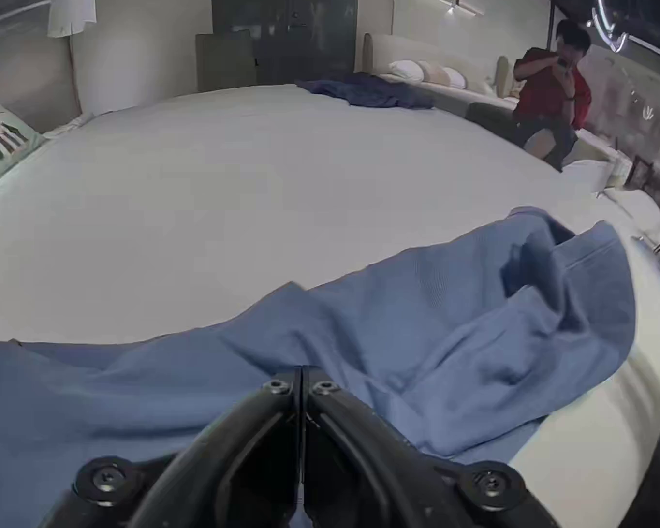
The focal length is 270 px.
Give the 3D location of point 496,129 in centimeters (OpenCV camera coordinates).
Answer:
(102.7, -79.7, 135.5)

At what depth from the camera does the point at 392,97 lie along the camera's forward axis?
0.697 meters

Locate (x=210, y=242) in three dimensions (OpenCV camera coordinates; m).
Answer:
(-0.096, -0.017, 0.207)

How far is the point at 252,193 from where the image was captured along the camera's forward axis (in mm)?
268

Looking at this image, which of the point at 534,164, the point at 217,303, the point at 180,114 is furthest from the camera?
the point at 180,114

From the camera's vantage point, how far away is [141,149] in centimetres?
38.6

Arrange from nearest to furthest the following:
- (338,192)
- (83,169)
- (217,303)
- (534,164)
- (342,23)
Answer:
(217,303)
(338,192)
(83,169)
(534,164)
(342,23)

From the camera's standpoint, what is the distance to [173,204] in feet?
0.810

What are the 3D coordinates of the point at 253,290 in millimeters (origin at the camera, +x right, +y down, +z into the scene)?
(-50, 18, 176)

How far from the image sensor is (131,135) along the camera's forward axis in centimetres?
46.5

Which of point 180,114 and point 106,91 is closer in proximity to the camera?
point 180,114

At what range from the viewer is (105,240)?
0.200 metres

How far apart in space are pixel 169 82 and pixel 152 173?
2.408m

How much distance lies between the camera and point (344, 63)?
7.916 ft

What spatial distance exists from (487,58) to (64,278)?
4.652 metres

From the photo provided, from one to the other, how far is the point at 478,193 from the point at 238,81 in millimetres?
1685

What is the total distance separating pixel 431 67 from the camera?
221.6cm

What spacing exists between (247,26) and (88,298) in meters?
2.799

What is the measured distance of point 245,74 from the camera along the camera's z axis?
4.595ft

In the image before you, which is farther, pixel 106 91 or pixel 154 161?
pixel 106 91

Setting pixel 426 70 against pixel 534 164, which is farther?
pixel 426 70

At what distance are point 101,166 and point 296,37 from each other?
8.702 ft

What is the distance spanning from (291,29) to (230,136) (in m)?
2.553
